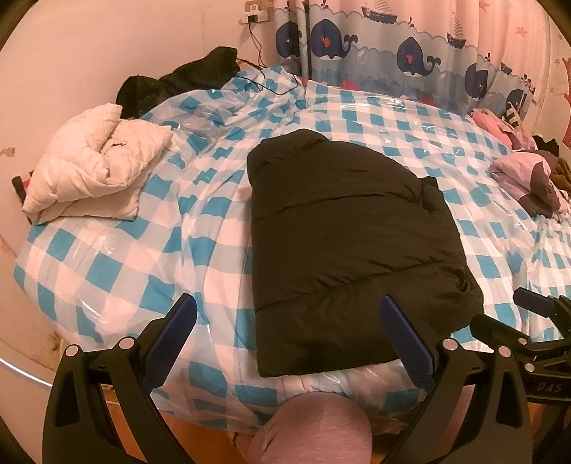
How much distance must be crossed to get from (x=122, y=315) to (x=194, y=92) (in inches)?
25.13

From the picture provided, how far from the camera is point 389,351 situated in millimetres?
174

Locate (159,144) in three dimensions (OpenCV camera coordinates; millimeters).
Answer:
(-286, -199, 436)

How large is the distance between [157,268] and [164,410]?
22.6 centimetres

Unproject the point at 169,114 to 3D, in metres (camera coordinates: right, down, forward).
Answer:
(-0.342, -0.349, 0.548)

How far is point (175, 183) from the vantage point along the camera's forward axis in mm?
458

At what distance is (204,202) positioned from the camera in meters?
0.447

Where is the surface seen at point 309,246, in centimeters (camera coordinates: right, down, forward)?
(2.5, 1.4, 23.2)

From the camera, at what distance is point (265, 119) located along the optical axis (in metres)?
0.701

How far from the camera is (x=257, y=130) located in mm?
668

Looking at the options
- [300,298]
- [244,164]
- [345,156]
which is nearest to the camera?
[300,298]

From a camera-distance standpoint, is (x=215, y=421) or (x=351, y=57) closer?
(x=215, y=421)

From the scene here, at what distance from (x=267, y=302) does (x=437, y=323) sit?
17.0 cm

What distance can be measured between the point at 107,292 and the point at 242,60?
1.150m

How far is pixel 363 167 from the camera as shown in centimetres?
29.9

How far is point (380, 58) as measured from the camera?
82.3 centimetres

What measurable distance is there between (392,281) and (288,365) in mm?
122

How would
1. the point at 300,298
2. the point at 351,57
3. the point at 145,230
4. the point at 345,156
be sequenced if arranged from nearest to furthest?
the point at 300,298 → the point at 345,156 → the point at 145,230 → the point at 351,57

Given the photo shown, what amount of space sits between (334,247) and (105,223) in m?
0.401

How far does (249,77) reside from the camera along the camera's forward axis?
0.721 meters

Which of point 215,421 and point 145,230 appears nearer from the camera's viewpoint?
point 215,421

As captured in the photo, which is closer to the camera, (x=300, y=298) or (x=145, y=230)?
(x=300, y=298)

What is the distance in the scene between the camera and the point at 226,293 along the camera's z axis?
31.4 cm
